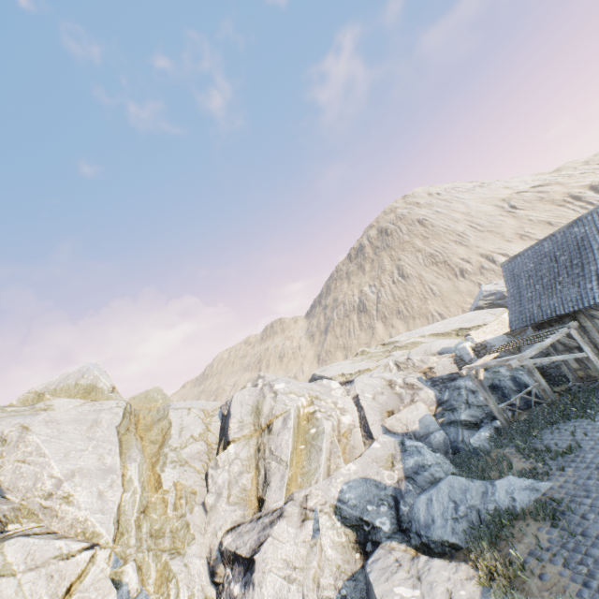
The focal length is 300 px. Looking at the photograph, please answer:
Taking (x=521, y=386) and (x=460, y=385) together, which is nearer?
(x=521, y=386)

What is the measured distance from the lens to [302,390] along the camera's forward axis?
1691 cm

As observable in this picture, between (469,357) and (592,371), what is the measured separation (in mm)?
7970

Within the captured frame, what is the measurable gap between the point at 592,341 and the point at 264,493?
1449 centimetres

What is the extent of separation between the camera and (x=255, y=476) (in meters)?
13.1

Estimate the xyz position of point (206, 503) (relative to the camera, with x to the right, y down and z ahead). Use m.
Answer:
(-3.92, 8.56, 12.59)

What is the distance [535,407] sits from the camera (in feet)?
45.0

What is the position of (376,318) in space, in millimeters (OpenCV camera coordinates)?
(19255, 4785, 74688)

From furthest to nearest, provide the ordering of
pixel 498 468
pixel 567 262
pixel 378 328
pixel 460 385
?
pixel 378 328 > pixel 460 385 > pixel 567 262 > pixel 498 468

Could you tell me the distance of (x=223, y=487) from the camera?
1283 cm

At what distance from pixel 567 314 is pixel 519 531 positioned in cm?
903

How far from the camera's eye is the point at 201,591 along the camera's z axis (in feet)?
32.3

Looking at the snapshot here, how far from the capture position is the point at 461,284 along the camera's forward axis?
6272cm

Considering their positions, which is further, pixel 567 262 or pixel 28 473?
pixel 567 262

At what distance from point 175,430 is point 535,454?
51.3 ft

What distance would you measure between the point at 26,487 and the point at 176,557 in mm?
5971

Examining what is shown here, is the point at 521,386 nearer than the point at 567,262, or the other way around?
the point at 567,262

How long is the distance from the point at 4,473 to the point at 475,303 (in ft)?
138

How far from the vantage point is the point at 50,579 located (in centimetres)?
869

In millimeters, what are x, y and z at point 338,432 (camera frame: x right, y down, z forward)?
(1907, 6547, 14703)

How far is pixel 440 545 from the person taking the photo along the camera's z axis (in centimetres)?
836

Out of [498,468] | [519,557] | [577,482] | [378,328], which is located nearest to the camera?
[519,557]

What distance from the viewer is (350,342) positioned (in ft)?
252
